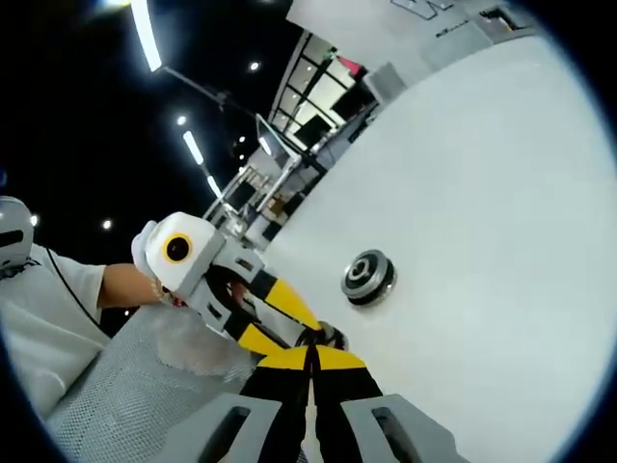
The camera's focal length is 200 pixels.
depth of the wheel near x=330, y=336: 132 mm
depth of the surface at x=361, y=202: 289 mm
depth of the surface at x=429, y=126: 261 mm
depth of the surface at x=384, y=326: 121 mm
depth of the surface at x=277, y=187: 723 mm
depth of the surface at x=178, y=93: 1594 mm
